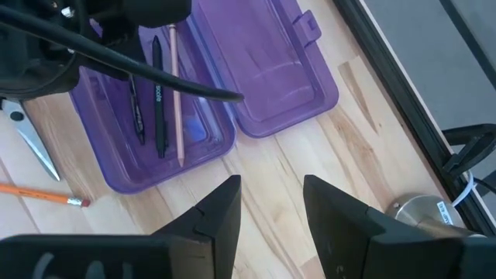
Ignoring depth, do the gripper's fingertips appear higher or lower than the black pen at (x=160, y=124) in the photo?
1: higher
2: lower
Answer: 2
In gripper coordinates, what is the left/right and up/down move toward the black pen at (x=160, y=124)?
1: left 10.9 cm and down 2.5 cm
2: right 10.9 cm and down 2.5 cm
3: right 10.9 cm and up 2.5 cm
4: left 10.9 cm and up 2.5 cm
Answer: 1
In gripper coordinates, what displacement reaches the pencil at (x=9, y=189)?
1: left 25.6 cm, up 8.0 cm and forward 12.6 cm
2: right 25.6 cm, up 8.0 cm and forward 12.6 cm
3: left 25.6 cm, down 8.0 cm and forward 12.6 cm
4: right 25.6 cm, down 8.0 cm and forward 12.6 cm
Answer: 3
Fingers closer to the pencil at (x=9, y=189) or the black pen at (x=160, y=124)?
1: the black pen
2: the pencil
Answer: 1
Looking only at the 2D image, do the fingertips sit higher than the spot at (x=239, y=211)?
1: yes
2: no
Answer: 1
